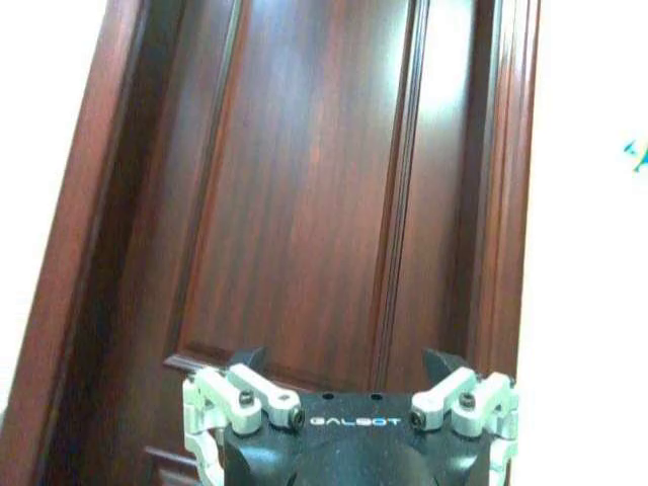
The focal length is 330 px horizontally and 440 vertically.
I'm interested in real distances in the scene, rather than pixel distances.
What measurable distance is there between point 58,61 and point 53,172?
0.167 metres

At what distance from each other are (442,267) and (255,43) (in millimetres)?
519

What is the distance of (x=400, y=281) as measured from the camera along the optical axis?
617mm

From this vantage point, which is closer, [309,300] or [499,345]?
[499,345]

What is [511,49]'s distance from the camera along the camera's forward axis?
56.6cm

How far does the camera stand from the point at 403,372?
594 millimetres

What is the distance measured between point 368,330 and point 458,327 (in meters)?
0.157

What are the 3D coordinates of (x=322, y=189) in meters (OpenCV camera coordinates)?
(-0.007, -0.084, 0.650)

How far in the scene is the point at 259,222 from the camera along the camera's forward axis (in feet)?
2.122

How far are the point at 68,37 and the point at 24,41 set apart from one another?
8.2 centimetres

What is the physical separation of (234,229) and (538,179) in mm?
544

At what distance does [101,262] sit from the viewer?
55.7 centimetres

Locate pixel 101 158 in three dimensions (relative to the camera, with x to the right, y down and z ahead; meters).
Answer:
(-0.383, -0.113, 0.561)

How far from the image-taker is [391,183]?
644mm

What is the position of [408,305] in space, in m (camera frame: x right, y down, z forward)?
(0.154, 0.082, 0.610)

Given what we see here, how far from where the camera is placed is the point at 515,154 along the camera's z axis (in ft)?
1.745

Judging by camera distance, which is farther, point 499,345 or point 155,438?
point 155,438

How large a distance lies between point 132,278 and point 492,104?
70.1 centimetres

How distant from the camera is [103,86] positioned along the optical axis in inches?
23.23

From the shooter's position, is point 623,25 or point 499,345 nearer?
point 499,345

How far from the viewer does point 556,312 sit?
0.505 meters
